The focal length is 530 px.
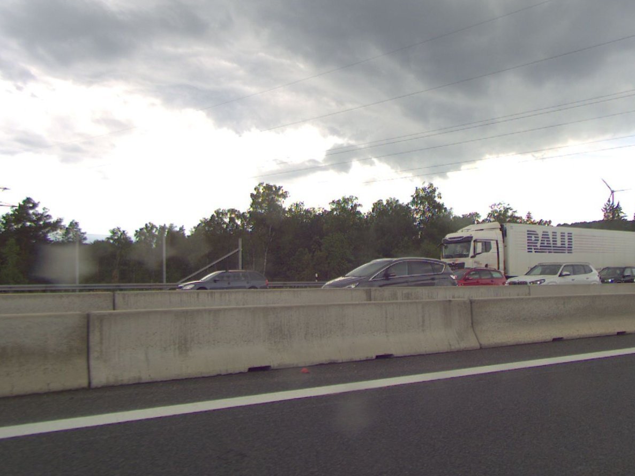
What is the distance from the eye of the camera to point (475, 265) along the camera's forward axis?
24.3 meters

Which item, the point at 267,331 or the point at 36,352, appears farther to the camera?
the point at 267,331

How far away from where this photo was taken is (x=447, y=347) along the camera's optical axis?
8.38 meters

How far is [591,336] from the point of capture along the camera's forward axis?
10030mm

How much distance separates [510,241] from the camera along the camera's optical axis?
29791 millimetres

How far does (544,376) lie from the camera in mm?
6919

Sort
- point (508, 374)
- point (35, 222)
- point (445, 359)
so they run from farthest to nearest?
point (35, 222), point (445, 359), point (508, 374)

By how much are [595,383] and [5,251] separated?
194ft

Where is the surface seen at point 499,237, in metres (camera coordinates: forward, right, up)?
(29.49, 10.21, 0.01)

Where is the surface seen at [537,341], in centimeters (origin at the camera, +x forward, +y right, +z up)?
(936, 394, -179)

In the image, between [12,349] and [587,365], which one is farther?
[587,365]

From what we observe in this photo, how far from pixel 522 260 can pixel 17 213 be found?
173ft

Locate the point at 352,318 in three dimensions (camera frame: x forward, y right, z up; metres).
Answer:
(7.70, 0.51, -1.14)

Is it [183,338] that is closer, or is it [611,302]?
[183,338]

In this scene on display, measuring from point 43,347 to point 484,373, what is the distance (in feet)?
17.6

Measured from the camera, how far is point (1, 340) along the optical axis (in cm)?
548

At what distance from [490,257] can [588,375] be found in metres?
23.3

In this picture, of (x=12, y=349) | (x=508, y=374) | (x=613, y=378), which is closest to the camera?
(x=12, y=349)

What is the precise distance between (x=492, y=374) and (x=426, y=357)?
1149 millimetres

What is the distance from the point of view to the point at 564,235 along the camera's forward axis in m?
32.3

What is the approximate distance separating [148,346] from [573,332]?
25.9 ft

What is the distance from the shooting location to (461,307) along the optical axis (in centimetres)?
885

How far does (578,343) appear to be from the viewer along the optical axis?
30.0ft
